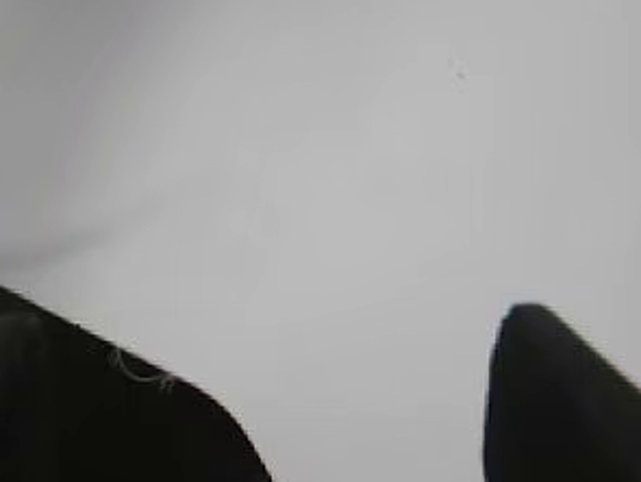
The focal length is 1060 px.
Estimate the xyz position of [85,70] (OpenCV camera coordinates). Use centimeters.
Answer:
(-7.6, -5.5, 34.0)

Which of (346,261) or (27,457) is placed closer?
(27,457)

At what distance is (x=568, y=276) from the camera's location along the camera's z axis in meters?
0.311

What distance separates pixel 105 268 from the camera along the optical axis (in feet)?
1.111

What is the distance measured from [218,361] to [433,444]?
0.228 ft

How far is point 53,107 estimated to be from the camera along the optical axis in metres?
0.342

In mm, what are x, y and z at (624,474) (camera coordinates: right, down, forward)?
(24, 18, 86)

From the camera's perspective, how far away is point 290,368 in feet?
1.073

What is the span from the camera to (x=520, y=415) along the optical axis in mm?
108

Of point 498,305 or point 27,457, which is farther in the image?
point 498,305

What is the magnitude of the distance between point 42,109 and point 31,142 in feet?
0.037

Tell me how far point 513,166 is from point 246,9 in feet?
0.313

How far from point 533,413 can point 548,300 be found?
21.3 centimetres

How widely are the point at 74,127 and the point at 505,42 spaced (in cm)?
13.8

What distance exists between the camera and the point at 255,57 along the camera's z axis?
0.329 metres

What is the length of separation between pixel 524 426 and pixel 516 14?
22.6cm

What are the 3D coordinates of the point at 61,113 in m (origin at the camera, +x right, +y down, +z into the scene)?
(-0.084, -0.041, 0.341)

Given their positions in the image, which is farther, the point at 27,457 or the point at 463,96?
the point at 463,96

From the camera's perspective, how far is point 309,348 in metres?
0.326

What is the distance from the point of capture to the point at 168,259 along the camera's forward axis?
1.097 ft

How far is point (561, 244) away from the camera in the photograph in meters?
0.311
